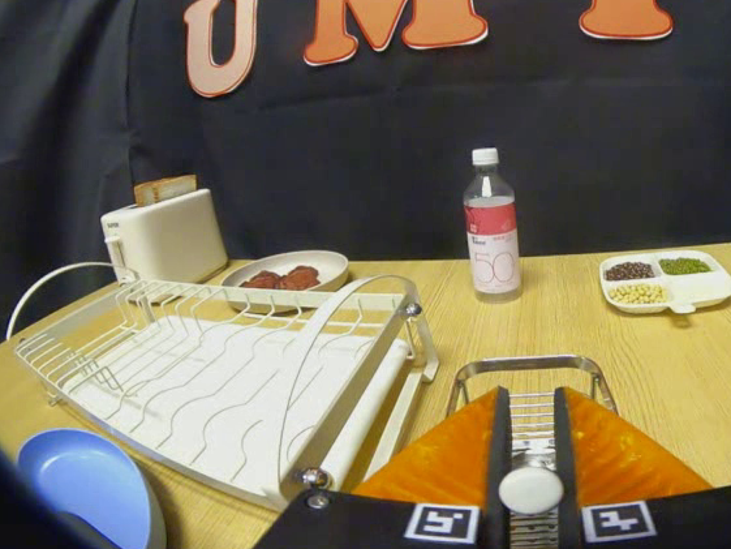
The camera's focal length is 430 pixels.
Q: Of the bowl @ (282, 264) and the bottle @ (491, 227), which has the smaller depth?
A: the bottle
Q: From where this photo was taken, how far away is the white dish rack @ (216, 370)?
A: 15.5 inches
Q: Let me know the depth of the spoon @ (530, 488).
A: 3.2 inches
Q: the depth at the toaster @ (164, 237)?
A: 24.3 inches
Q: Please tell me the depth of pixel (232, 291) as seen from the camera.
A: 16.9 inches
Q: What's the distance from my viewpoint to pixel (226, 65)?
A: 30.3 inches
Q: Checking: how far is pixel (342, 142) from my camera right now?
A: 27.9 inches
